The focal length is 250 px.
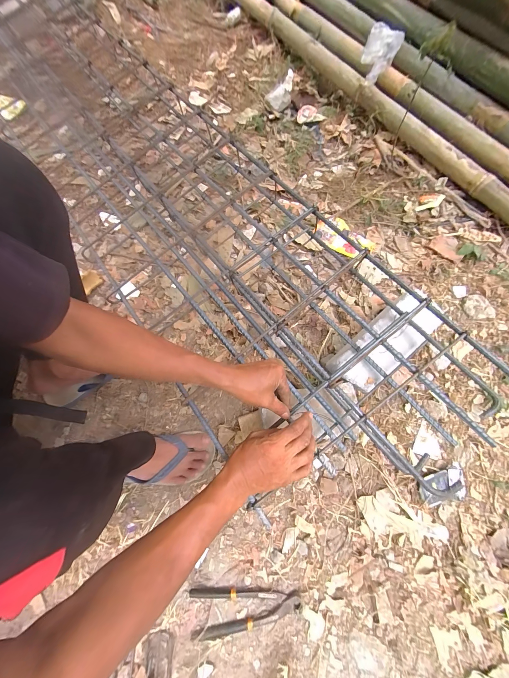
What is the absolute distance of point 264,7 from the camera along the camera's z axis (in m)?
0.898

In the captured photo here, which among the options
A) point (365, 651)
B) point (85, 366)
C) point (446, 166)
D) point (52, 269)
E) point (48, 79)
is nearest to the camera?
point (52, 269)

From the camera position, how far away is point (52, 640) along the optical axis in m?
0.220

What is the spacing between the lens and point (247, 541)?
0.526 meters

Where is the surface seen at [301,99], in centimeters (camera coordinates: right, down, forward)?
(16.4, -83.1, 85.6)

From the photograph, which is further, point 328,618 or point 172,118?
point 172,118

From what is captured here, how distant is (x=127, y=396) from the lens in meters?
0.627

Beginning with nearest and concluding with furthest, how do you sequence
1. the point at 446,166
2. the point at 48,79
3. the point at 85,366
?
1. the point at 85,366
2. the point at 446,166
3. the point at 48,79

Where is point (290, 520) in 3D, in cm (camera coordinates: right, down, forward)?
(7.8, 39.6, 53.8)

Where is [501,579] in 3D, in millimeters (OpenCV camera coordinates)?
(473, 461, 475)

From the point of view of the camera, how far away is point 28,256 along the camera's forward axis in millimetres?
279

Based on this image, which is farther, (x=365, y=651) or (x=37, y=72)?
(x=37, y=72)

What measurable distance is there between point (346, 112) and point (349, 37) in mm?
246

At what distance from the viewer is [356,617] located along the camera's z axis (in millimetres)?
480

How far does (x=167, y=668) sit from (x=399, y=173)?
4.379ft

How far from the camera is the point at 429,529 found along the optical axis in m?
0.511

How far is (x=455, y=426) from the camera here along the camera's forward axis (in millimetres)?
579

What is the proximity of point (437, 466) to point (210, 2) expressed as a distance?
187.5 cm

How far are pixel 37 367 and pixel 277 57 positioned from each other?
1.300 m

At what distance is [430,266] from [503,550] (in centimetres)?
66.3

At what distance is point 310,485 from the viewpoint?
560mm

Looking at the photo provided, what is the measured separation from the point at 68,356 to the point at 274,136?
96.8 cm

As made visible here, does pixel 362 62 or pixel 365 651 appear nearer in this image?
pixel 365 651
